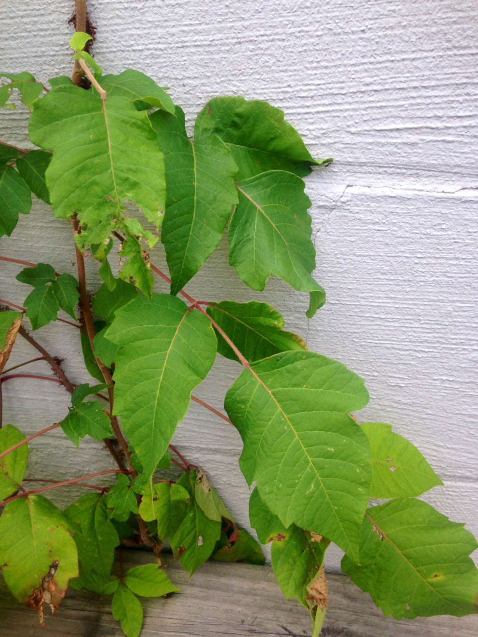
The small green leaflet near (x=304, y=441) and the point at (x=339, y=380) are 40 millimetres apart.
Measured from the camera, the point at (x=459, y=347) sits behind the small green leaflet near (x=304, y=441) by 102 millimetres.
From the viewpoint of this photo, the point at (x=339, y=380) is 317 millimetres away.
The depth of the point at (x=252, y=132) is 347 millimetres.
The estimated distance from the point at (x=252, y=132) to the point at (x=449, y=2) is 133 millimetres.
